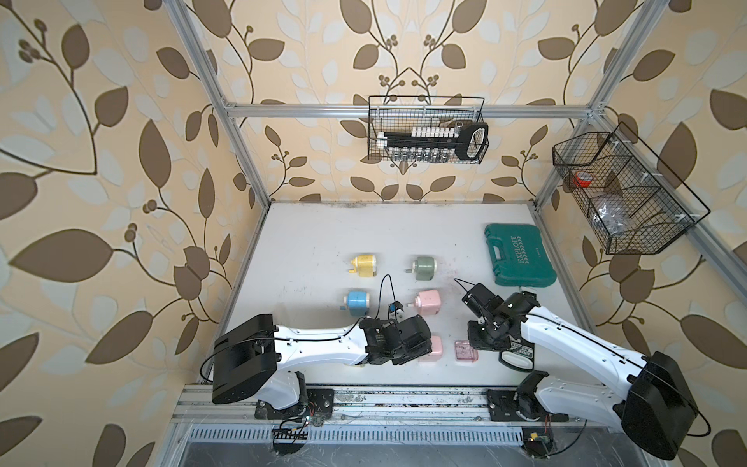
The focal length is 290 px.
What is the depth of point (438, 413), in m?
0.747
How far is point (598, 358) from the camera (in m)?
0.459
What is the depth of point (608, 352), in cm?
46.1
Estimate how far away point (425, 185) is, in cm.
119.7
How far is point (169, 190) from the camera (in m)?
0.719
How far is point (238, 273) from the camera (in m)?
1.073
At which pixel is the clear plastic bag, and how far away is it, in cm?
(604, 215), 71.4 cm
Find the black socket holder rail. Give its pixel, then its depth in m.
(469, 139), 0.846 m
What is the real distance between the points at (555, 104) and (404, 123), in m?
0.494
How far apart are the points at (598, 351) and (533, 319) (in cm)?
10.6
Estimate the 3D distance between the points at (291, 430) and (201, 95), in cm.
99.3
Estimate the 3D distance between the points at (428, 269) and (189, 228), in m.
0.714
